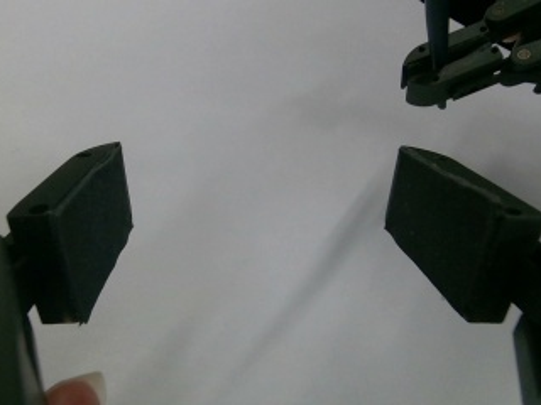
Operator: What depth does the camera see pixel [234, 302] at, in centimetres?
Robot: 19 cm
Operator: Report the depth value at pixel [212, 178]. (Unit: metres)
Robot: 0.23 m
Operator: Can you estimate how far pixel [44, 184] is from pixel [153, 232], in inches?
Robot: 5 in
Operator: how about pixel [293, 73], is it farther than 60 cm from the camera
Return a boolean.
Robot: false
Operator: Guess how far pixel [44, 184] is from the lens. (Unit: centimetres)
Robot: 8 cm
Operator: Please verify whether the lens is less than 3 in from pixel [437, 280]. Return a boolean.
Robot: false
